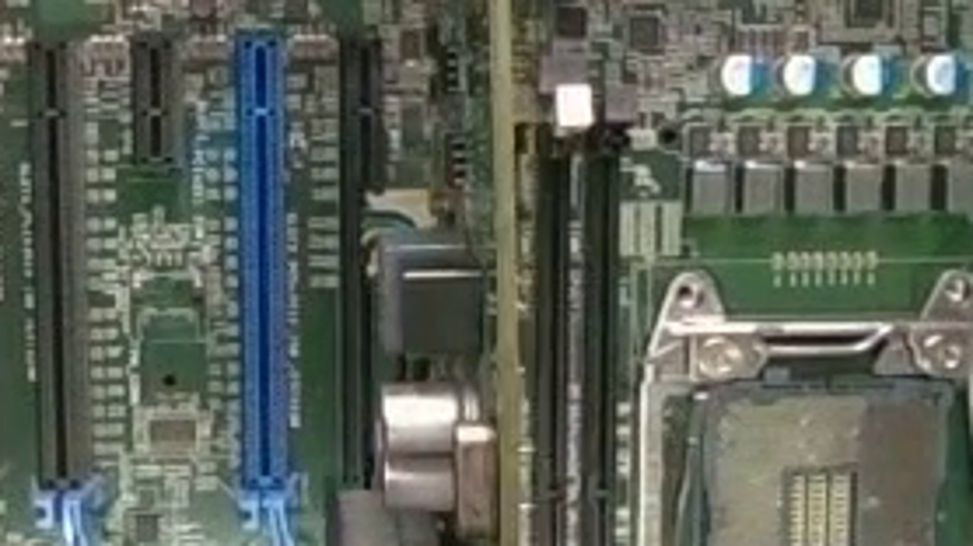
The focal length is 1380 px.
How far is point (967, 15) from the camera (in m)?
0.28
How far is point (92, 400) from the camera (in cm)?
28.2
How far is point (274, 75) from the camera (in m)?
0.27
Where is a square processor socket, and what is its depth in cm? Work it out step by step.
Position in the image: (824, 488)
Edge pixels: (705, 518), (939, 518)
Apparent span = 939 − 705 = 234 px
Physical span ≈ 4.9 cm
Distance from the camera = focal length × physical span / apparent span = 1380 × 4.9 / 234 = 28.9 cm
